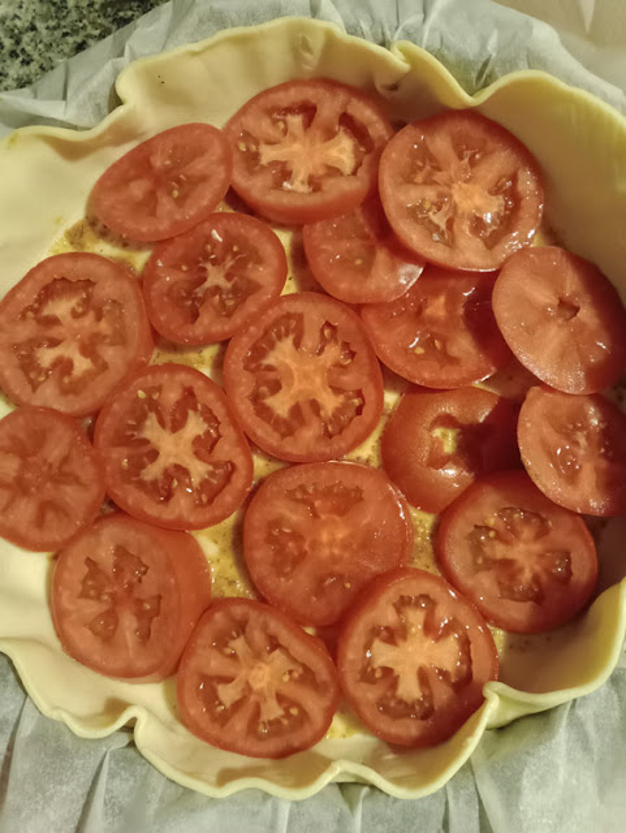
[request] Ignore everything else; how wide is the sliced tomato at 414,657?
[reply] 0.060 meters
